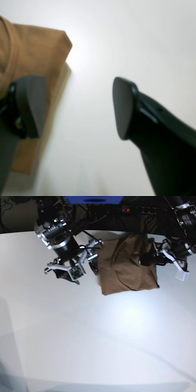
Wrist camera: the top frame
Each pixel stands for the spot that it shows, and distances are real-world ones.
measured distance point (20, 12) to point (2, 168): 250 millimeters.
measured distance point (47, 146) to point (111, 72): 138 millimeters.
measured distance point (108, 85) to point (121, 125): 132 millimeters.
point (47, 146) camera distance: 183 millimeters.
